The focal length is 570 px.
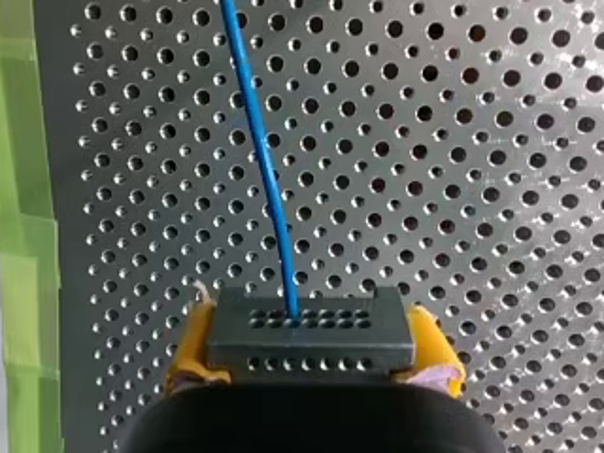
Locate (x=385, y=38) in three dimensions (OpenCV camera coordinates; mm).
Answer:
(43, -95, 292)

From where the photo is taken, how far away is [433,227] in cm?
31.7

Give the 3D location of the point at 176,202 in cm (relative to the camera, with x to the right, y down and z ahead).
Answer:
(-7.5, -1.4, 33.9)

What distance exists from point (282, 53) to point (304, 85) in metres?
0.020

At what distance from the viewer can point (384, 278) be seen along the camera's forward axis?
1.082 feet

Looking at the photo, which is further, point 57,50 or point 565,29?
point 57,50

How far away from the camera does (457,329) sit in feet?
1.092

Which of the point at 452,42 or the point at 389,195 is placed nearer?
the point at 452,42

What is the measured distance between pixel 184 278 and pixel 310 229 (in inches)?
3.39

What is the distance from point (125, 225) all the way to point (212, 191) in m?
0.060

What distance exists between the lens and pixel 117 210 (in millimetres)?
342

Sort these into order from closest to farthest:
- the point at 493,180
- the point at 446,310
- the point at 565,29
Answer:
the point at 565,29 < the point at 493,180 < the point at 446,310

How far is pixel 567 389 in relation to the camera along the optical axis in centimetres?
33.5

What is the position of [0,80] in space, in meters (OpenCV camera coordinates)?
(-0.171, -0.083, 0.328)

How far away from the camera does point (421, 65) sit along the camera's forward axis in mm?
293

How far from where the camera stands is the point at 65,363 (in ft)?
1.250

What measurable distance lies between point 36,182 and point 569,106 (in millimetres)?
301

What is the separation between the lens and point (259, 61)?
0.996ft

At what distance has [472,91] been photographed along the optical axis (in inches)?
11.54

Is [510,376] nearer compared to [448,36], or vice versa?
[448,36]

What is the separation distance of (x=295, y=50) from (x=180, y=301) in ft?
0.542

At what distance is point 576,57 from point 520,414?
0.206 m

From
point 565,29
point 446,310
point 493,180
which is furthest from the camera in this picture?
point 446,310
